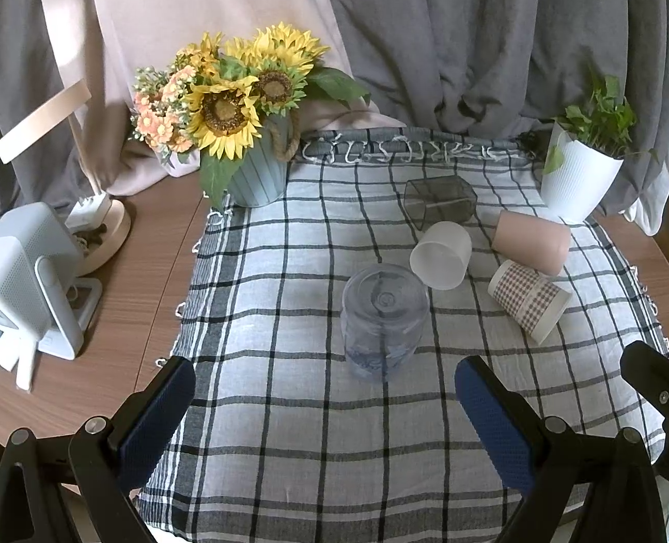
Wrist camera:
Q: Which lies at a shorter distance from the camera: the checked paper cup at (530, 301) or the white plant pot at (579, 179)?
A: The checked paper cup
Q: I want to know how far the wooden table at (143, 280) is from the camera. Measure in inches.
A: 16.2 inches
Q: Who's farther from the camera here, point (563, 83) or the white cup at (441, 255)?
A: Point (563, 83)
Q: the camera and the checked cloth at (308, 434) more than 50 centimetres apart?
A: No
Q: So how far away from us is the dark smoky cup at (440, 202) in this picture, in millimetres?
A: 405 millimetres
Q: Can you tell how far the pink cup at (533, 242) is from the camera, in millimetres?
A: 353 millimetres
